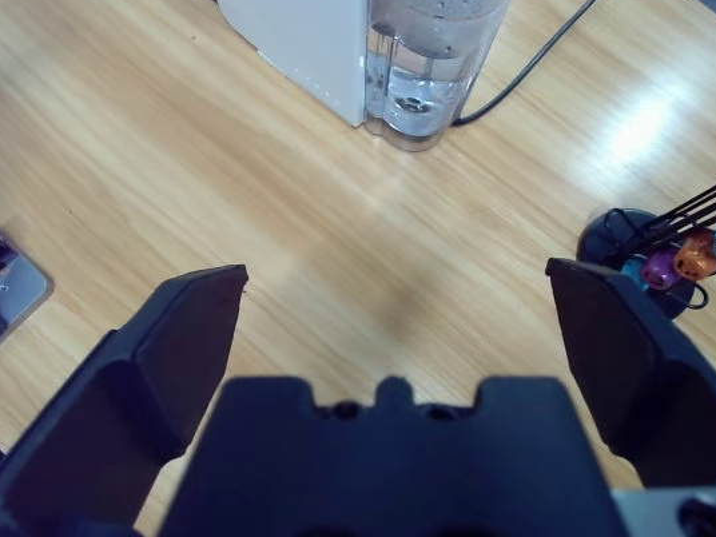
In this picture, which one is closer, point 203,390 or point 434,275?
point 203,390

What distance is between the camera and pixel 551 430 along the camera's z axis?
0.160 ft

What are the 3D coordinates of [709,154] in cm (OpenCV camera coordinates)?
(36.6, -12.0, 38.4)

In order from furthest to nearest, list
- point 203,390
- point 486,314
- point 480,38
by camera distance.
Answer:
point 486,314
point 480,38
point 203,390

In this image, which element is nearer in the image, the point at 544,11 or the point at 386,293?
the point at 386,293

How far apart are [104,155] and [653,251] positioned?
463 millimetres

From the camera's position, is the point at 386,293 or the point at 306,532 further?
the point at 386,293

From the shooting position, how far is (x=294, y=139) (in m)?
0.379

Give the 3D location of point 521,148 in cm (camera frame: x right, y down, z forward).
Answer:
(16.0, -11.7, 38.1)

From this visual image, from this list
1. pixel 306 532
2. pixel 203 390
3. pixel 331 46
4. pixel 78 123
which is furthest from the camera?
pixel 78 123

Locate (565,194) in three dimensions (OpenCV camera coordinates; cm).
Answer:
(19.9, -7.1, 36.8)

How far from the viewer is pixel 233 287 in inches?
4.48

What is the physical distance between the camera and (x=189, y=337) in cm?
9.2

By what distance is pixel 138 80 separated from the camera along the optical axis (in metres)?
0.393

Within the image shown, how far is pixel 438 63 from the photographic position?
0.272 m

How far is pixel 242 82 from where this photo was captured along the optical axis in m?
0.395

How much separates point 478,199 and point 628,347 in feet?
1.007

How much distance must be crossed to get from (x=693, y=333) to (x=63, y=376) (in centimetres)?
52.7

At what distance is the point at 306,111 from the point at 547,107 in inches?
9.45

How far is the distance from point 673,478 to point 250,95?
413 mm

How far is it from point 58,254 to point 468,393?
0.353m

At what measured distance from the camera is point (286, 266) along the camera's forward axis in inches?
13.53

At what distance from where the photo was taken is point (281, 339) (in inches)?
12.84
